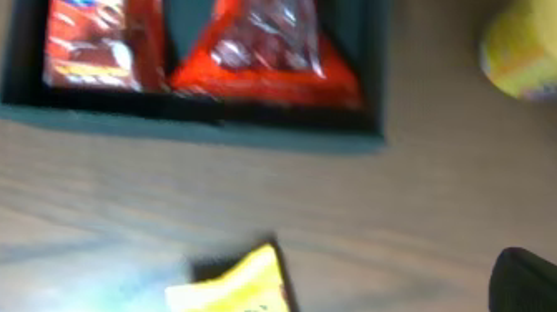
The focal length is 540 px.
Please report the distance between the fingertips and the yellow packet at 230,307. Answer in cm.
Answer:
21.4
